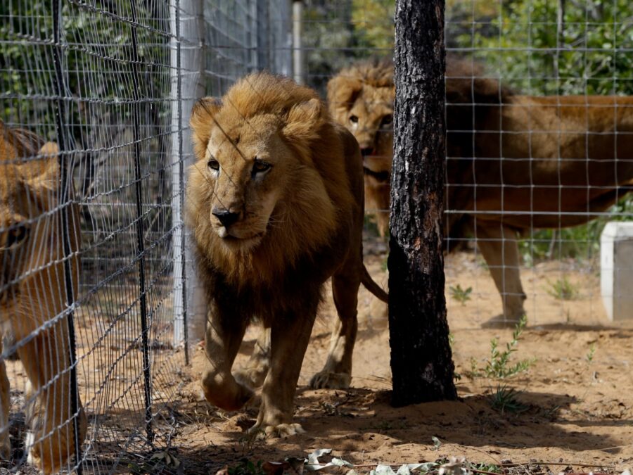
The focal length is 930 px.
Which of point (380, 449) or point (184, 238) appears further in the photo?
point (184, 238)

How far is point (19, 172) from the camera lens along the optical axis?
11.0 ft

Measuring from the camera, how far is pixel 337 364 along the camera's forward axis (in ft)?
18.3

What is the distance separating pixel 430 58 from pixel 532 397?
7.01ft

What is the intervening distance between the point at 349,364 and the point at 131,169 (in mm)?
1832

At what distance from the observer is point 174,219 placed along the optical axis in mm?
5897

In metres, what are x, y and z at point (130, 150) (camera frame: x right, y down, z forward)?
(-0.87, -0.41, 4.34)

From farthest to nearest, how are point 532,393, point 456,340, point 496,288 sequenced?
1. point 496,288
2. point 456,340
3. point 532,393

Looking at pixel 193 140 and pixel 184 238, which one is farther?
pixel 184 238

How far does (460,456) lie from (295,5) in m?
12.4

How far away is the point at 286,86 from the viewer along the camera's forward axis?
463 cm

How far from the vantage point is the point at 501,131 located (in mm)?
7406

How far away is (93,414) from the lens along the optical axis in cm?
445

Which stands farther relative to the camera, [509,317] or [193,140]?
[509,317]

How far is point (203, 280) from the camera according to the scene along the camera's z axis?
15.1ft

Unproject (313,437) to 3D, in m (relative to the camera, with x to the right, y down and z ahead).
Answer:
(-0.02, 0.95, 4.39)

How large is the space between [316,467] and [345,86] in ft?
13.3

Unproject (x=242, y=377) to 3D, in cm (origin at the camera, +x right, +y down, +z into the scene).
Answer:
(-41, 77, 506)

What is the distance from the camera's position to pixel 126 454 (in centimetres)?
387

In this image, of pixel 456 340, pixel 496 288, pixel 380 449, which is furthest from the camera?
pixel 496 288

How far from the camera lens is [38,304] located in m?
3.37

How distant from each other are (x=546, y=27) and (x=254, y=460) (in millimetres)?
7044

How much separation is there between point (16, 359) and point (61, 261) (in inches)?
105
